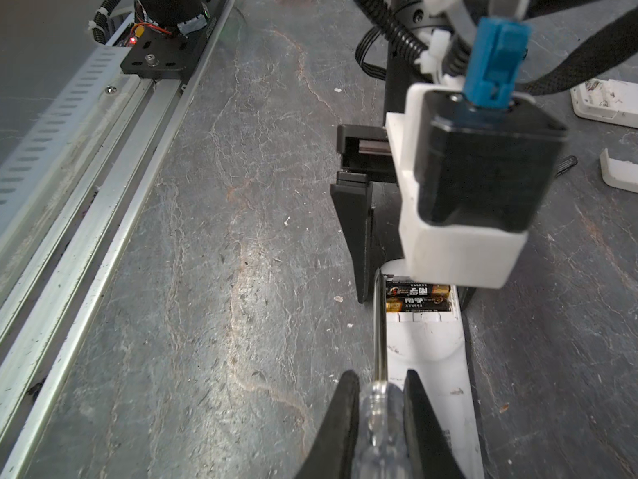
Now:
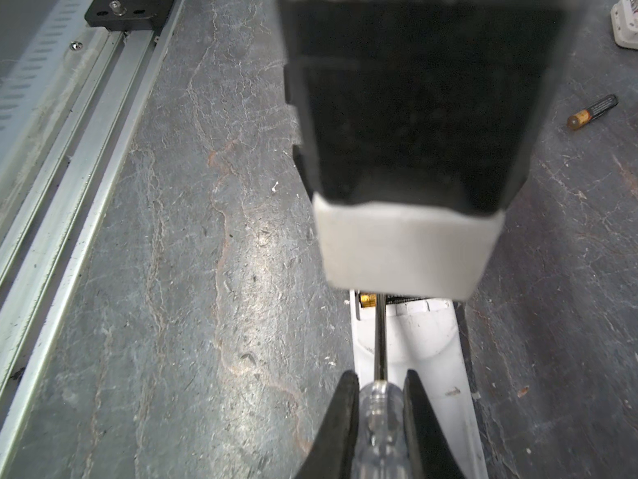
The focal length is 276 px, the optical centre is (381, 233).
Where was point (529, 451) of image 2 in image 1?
[510, 462]
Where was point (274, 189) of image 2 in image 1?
[287, 223]
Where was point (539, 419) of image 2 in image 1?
[518, 433]
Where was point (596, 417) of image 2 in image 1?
[566, 431]
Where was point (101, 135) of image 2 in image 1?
[129, 168]
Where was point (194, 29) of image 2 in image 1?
[218, 81]
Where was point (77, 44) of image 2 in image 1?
[112, 88]
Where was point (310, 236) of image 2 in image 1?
[317, 265]
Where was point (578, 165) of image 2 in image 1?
[547, 212]
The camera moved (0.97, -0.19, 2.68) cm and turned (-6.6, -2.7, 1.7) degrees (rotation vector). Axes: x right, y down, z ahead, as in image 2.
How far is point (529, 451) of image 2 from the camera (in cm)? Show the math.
Match in image 1: (510, 462)
Lens distortion: small, but non-square pixels can throw off triangulation
Depth ~ 13.6 cm
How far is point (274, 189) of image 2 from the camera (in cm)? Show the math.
Match in image 1: (287, 223)
Lens distortion: small
With the camera's turn undone = (287, 223) rotated by (6.6, 2.7, -1.7) degrees = (300, 194)
Shift in x = 300 - 274 = 26 px
Pixels from centre = 300 - 381 = -81 px
Depth = (focal length * move right - pixels from centre * move ahead) / shift = (276 * 0.97 - (-81) * 2.68) / 26 = (267.72 - (-217.08)) / 26 = 484.8 / 26 = 18.6 cm
